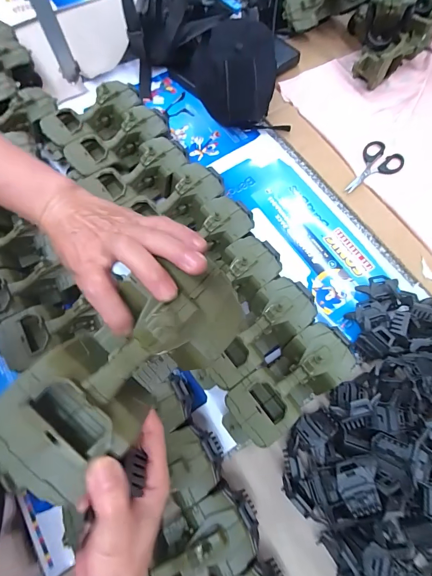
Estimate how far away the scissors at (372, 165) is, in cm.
62.2
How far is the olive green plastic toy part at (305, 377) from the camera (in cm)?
46.4
